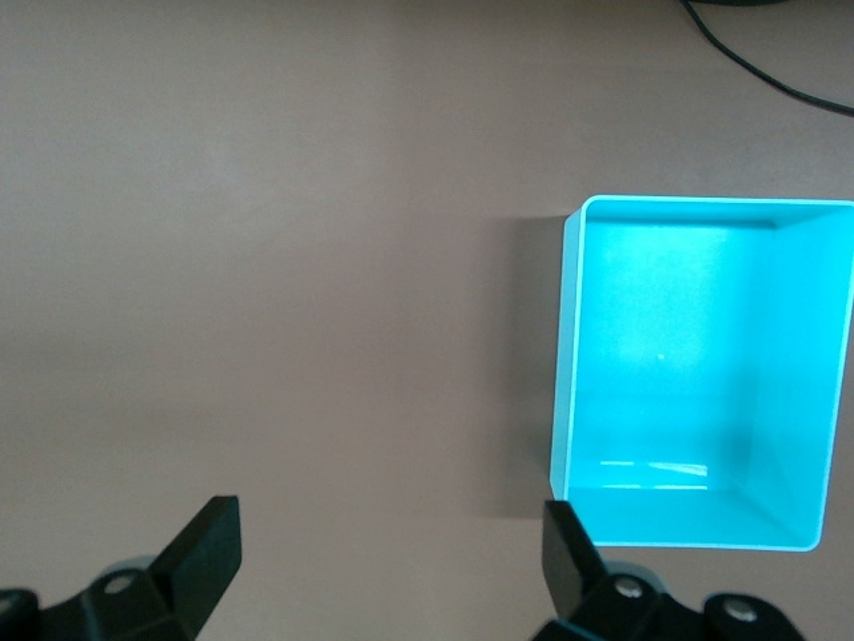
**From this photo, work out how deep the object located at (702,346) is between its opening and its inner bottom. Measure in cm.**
10.7

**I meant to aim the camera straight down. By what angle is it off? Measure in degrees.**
8

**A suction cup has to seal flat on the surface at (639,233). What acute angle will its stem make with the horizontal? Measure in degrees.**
89

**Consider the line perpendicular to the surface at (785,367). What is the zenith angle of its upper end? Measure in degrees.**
90

